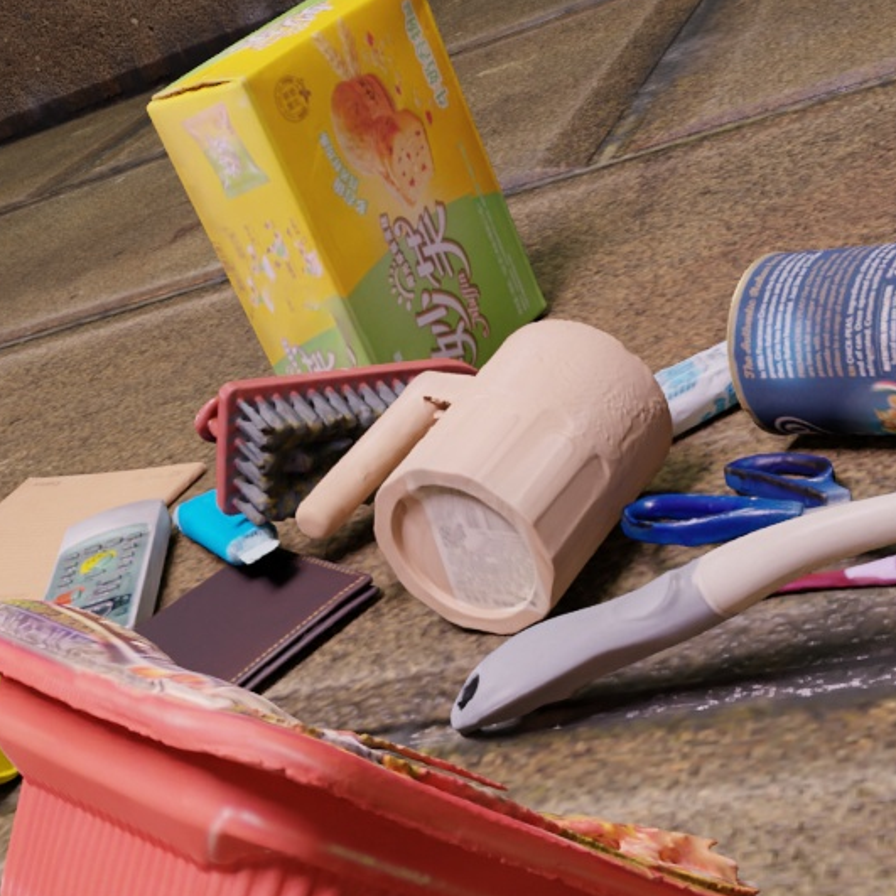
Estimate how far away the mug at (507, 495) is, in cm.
62.0
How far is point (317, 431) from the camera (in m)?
0.69
